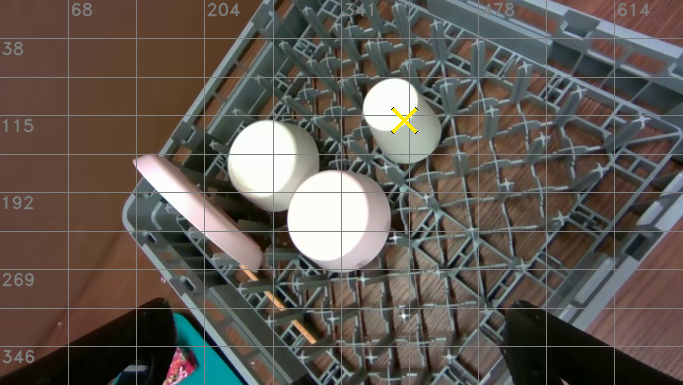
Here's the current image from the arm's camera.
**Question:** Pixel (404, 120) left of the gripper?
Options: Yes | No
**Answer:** No

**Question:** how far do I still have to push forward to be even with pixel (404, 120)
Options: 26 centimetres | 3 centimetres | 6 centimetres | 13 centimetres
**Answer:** 26 centimetres

